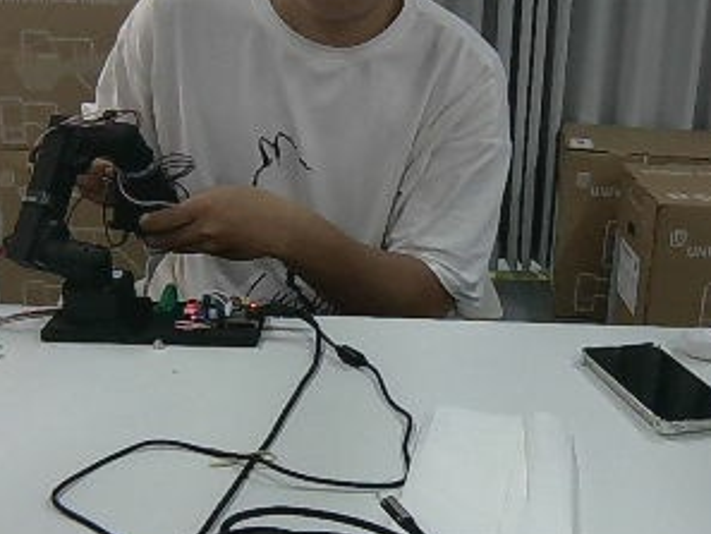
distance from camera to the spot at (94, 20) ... 2.77m
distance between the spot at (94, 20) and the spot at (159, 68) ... 1.50m
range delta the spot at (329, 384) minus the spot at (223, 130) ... -0.38m
